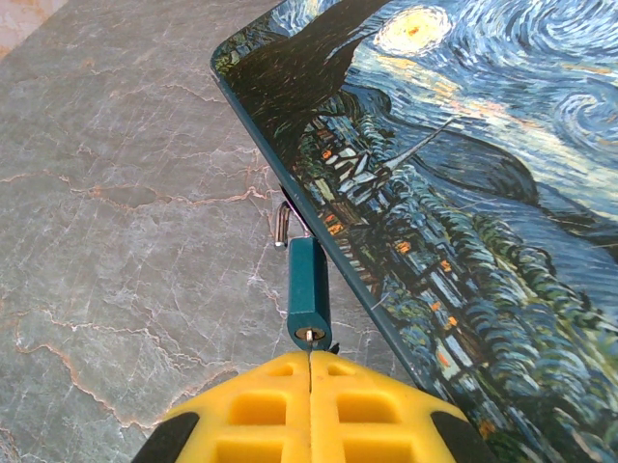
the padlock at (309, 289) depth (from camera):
10.1cm
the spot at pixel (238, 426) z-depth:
6.1cm
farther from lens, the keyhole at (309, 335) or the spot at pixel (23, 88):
the spot at pixel (23, 88)
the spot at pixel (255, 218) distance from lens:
20.1cm
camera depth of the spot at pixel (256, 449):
6.0cm
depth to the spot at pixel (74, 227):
24.8cm
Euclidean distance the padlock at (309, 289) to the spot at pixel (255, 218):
10.6cm
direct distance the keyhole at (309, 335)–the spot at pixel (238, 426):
4.3cm
